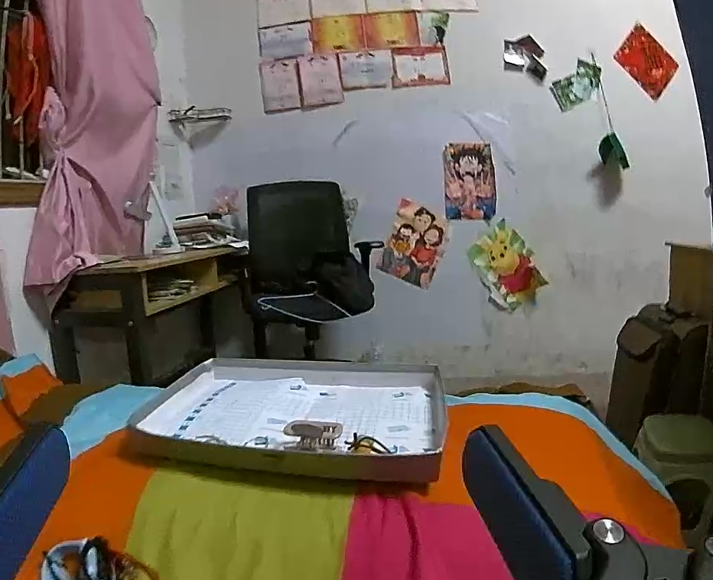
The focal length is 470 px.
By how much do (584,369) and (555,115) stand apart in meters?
1.283

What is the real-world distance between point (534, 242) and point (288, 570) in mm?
2132

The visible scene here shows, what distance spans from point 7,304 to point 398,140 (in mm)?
1845

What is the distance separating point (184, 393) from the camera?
24.09 inches

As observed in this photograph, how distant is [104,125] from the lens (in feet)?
5.004

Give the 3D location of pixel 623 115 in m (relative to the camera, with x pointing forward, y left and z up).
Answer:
(2.049, -1.437, 0.880)

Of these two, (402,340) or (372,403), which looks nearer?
(372,403)

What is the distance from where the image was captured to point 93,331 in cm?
137.4

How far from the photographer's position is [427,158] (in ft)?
7.298

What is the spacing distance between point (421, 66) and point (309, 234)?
102.6 centimetres

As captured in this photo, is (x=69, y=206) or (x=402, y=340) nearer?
(x=69, y=206)

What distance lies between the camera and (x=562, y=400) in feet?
2.011

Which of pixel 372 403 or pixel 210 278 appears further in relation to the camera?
pixel 210 278

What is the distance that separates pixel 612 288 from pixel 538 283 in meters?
0.426

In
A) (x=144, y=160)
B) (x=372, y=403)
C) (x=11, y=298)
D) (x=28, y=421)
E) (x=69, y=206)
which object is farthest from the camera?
(x=144, y=160)

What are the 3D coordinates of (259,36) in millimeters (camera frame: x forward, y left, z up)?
(2220, 464, 1365)

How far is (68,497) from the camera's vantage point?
41.7 cm

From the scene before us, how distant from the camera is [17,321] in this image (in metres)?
1.138

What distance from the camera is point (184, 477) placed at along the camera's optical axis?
44.7cm

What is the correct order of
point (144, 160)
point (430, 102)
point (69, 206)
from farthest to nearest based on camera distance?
1. point (430, 102)
2. point (144, 160)
3. point (69, 206)

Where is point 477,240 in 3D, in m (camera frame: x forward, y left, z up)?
(2.250, -0.601, 0.238)

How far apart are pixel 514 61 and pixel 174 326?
7.079 ft

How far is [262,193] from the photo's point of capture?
215.7cm
